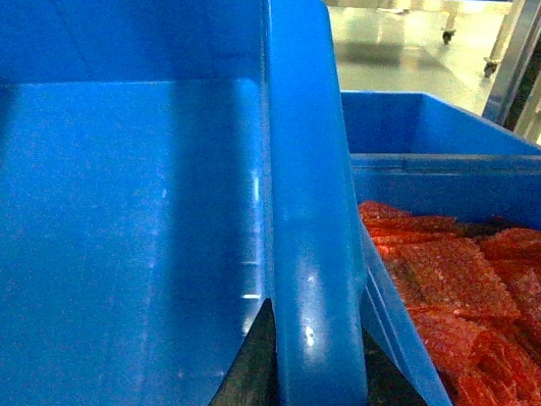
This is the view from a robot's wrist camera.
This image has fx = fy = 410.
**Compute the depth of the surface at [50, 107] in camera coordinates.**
~299 mm.

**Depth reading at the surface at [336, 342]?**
~73 mm.

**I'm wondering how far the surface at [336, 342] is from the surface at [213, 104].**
~251 mm.

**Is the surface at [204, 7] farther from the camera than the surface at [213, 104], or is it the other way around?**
The surface at [213, 104].

